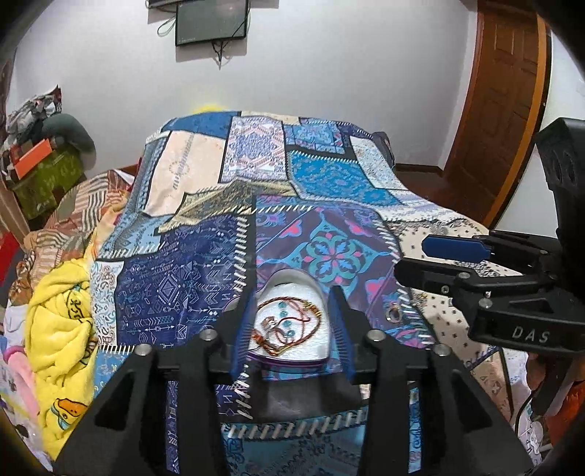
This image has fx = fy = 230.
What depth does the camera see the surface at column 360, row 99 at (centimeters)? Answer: about 130.5 centimeters
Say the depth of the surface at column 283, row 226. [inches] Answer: about 11.6 inches
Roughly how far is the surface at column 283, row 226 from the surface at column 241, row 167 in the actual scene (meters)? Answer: about 0.310 meters
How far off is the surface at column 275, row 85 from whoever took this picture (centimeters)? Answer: about 113.9 centimeters
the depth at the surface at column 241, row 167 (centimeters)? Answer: about 53.4 centimeters
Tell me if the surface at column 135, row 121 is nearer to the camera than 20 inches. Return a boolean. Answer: false
